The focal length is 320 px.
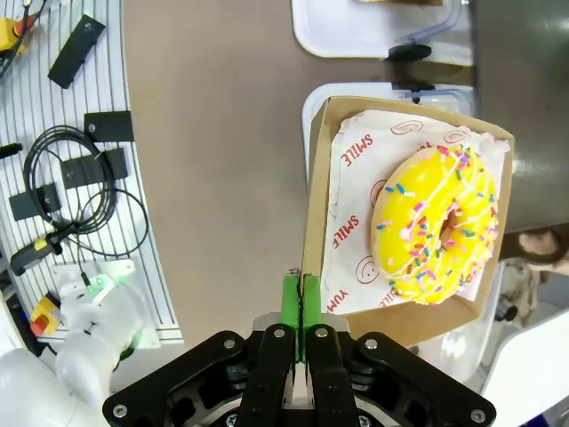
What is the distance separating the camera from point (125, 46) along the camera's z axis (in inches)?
14.99

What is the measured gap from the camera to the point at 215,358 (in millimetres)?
94

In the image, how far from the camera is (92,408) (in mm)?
391

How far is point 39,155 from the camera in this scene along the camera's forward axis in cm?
51.3

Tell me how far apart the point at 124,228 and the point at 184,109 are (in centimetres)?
32.2

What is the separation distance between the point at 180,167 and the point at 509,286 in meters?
1.317

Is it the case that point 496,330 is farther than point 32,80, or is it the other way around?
point 496,330

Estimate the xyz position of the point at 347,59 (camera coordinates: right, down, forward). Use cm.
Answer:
(8.8, -22.8, 41.1)

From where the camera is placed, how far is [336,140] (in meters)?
0.150

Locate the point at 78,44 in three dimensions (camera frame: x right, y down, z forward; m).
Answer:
(-0.405, -0.344, 0.473)

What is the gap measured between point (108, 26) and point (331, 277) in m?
0.634

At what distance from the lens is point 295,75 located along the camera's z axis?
0.415 m

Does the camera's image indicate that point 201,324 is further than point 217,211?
Yes

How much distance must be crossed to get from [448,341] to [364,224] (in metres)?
0.561

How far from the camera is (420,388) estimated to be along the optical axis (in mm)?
77

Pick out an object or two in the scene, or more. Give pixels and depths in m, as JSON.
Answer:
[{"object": "yellow sprinkled donut", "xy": [436, 227], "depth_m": 0.154}]

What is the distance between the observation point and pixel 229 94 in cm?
41.7

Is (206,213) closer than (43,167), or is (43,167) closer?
(206,213)
